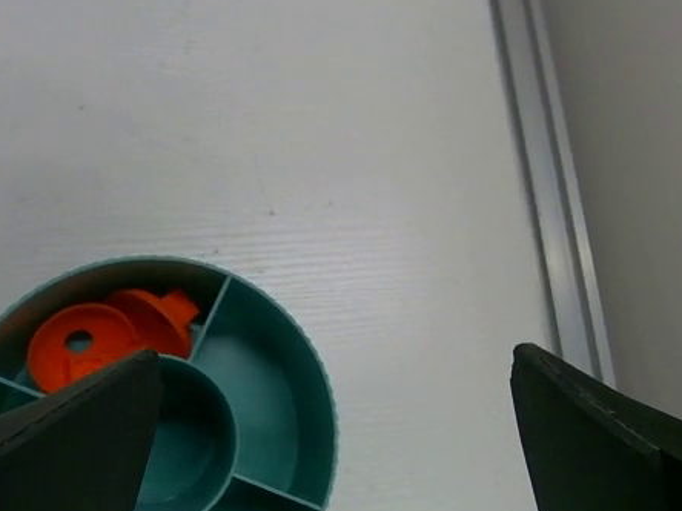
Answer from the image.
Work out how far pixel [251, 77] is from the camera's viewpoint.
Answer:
Approximately 39.0 centimeters.
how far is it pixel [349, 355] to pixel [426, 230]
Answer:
Estimated: 9.7 centimeters.
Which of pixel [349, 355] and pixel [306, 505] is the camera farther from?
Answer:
I'd go with pixel [349, 355].
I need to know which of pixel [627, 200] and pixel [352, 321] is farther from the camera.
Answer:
That's pixel [627, 200].
